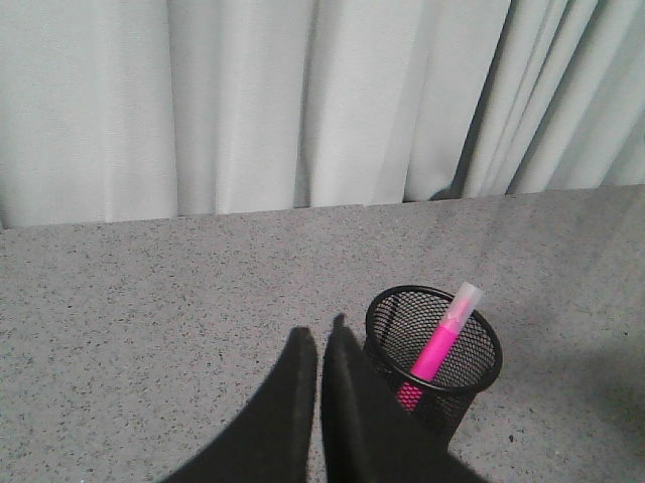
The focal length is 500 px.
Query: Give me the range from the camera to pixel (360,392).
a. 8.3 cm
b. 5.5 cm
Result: a
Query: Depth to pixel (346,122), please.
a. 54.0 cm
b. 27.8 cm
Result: a
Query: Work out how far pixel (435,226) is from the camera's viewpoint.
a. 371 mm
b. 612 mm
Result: b
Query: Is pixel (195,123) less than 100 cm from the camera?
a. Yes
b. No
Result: a
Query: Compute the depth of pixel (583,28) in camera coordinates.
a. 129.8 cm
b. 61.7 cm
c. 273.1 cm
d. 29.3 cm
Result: b
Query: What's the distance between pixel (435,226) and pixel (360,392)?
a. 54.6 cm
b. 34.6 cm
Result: a
